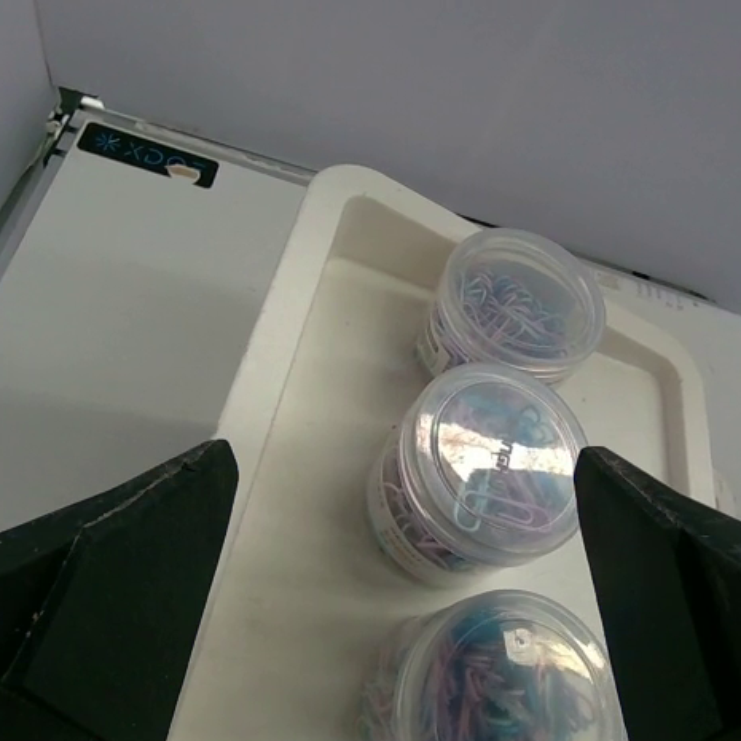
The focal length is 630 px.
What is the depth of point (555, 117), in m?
0.551
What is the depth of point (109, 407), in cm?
43.2
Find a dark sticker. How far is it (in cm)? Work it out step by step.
Pixel: (147, 155)
Endpoints: (82, 134), (215, 176)
Apparent size = sqrt((215 - 82)^2 + (176 - 134)^2) = 139 px
Real size: about 11.3 cm
Distance from the camera = focal length * real size / apparent size = 630 * 11.3 / 139 = 51.2 cm
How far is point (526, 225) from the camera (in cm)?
66.7
